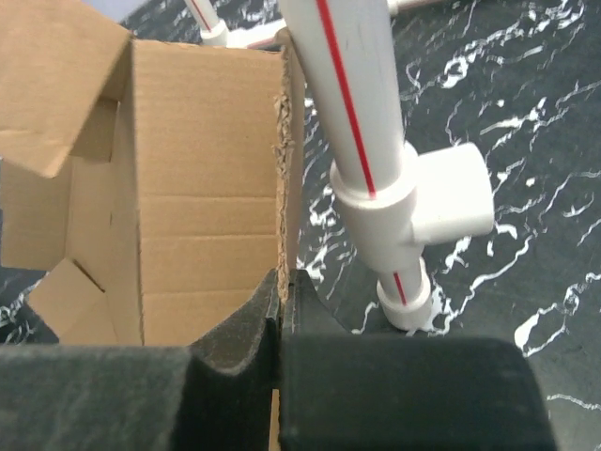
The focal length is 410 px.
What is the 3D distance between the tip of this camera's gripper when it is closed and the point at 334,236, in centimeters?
20.4

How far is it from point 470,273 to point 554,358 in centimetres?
7.5

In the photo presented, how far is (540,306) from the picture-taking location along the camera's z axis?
27.1 centimetres

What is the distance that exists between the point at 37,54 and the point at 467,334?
0.28 metres

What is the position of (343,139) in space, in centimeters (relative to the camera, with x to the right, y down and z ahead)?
(1.3, -2.6, 12.4)

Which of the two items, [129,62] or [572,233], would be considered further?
[572,233]

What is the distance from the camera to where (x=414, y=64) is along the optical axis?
16.85 inches

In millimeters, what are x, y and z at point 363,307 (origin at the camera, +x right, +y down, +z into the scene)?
(49, 63, 309)

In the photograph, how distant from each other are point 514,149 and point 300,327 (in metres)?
0.32

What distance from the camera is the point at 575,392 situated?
0.789 ft

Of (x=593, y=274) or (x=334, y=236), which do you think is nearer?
(x=593, y=274)

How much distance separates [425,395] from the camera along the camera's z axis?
0.03m

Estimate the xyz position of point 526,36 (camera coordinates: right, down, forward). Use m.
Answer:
(0.225, -0.189, 0.400)

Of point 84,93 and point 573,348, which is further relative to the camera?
point 573,348

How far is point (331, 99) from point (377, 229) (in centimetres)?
6.4

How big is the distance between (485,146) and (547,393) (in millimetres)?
202

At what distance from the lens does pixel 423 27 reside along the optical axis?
45.3cm

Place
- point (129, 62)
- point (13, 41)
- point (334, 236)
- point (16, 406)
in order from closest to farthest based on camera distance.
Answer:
point (16, 406), point (13, 41), point (129, 62), point (334, 236)

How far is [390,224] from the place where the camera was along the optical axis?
155mm

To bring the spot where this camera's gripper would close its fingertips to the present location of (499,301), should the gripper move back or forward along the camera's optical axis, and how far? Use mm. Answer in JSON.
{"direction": "forward", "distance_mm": 132}

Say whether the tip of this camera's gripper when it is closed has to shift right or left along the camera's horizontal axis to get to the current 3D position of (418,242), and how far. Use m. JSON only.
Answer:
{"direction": "right", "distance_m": 0.054}

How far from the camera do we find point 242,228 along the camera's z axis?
0.16 metres

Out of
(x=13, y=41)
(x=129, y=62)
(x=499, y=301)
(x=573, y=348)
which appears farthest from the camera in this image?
(x=499, y=301)

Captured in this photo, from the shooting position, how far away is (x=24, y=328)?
1.333ft

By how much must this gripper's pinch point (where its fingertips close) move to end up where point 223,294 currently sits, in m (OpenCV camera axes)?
(-0.026, 0.008, 0.013)

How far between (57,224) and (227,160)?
26.1cm

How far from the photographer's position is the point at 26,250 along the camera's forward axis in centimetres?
34.8
